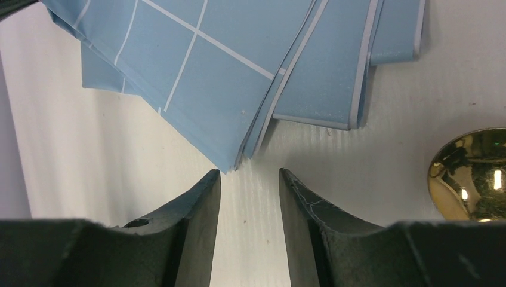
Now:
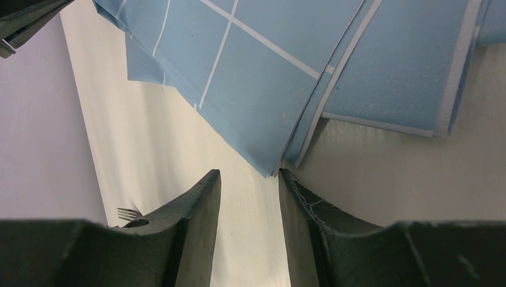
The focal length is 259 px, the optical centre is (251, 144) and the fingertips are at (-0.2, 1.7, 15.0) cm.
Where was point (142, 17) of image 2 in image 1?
[103, 27]
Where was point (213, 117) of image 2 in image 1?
[178, 119]
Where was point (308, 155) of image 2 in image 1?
[261, 150]
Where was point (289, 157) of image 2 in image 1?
[246, 152]
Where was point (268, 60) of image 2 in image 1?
[231, 66]
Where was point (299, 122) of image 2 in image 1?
[256, 118]
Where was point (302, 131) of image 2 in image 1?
[258, 127]
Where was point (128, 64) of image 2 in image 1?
[83, 72]
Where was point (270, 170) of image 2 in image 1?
[231, 166]
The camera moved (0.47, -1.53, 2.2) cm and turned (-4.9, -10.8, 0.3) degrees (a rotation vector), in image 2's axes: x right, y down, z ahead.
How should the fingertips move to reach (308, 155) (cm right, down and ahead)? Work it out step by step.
Match in image 1: (261, 150)
Lens distortion: small
Without the rotation = (261, 150) rotated by (4.9, 10.8, -0.3) degrees = (311, 127)
Parallax in y = 127 − 155 = -28 px
Pixels from centre = 127 − 144 = -17 px
Depth = (focal length × move down − pixels from centre × move ahead) ÷ parallax = (259 × (-1.53) − (-17) × 2.2) ÷ (-28) = (-396.27 − (-37.4)) ÷ (-28) = -358.87 ÷ (-28) = 12.8 cm
Right of the camera = (x − centre x) × depth ÷ focal length = (308 − 251) × 12.8 ÷ 259 = 2.8 cm
Down from the camera = (y − centre y) × depth ÷ focal length = (155 − 144) × 12.8 ÷ 259 = 0.5 cm
Offset = (right, down, depth) − fingertips = (2.8, 0.5, 12.8) − (-0.2, 1.7, 15.0) = (3.0, -1.2, -2.2) cm
Would the fingertips close on that exact spot? no
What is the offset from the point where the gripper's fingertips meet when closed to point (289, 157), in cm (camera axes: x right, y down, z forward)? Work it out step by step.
Match in image 1: (246, 152)
Lens distortion: small
Without the rotation = (246, 152) rotated by (4.9, 10.8, -0.3) degrees = (295, 130)
Parallax in y = 130 − 157 = -27 px
Pixels from centre = 130 − 144 = -14 px
Depth = (focal length × move down − pixels from centre × move ahead) ÷ parallax = (259 × (-1.53) − (-14) × 2.2) ÷ (-27) = (-396.27 − (-30.8)) ÷ (-27) = -365.47 ÷ (-27) = 13.5 cm
Right of the camera = (x − centre x) × depth ÷ focal length = (289 − 251) × 13.5 ÷ 259 = 2.0 cm
Down from the camera = (y − centre y) × depth ÷ focal length = (157 − 144) × 13.5 ÷ 259 = 0.7 cm
Offset = (right, down, depth) − fingertips = (2.0, 0.7, 13.5) − (-0.2, 1.7, 15.0) = (2.2, -1.0, -1.5) cm
Would the fingertips close on that exact spot? maybe
